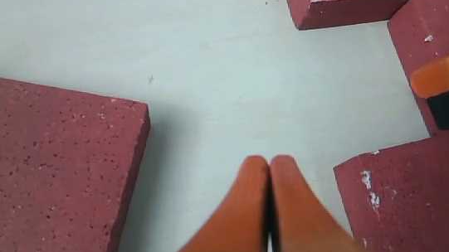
- fingers to the brick located at (72, 145) how far
[mm] A rough figure will do. Write numbers in words.
- One hundred eighty-one millimetres
